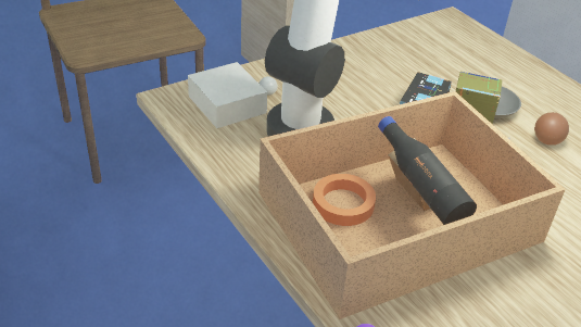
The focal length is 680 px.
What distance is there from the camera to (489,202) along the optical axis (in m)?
1.209

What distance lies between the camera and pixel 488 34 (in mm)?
1709

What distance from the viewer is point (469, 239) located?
1028 millimetres

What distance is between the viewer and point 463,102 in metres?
1.244

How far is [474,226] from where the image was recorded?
3.315ft

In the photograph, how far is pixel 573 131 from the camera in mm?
1396

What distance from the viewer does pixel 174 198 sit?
229.2 cm

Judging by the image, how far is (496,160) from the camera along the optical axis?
119.1 cm

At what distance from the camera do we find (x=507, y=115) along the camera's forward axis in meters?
1.386

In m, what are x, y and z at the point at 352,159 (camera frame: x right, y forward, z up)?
(0.114, 1.245, 0.008)

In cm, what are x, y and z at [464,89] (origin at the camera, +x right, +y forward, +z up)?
(33.2, 128.2, 14.1)

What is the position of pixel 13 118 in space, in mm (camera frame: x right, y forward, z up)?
(-1025, 2583, 166)
